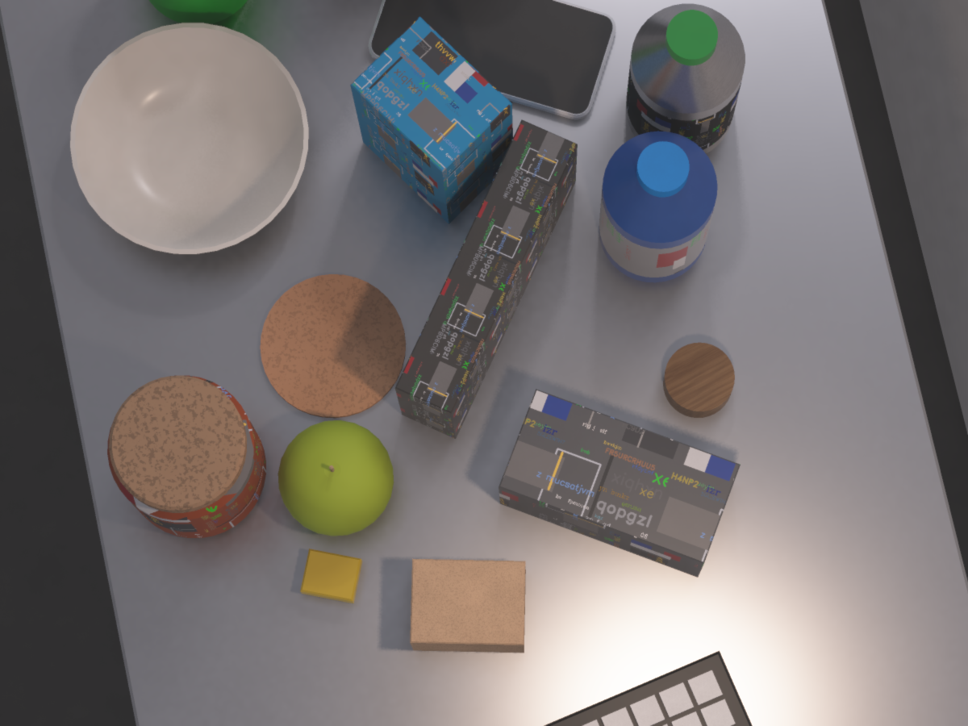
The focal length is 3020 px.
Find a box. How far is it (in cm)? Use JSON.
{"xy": [468, 606], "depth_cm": 180.3}
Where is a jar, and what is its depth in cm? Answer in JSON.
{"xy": [186, 456], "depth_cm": 176.6}
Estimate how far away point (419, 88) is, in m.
1.779
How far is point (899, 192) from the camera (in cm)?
273.2
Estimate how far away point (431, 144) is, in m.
1.772
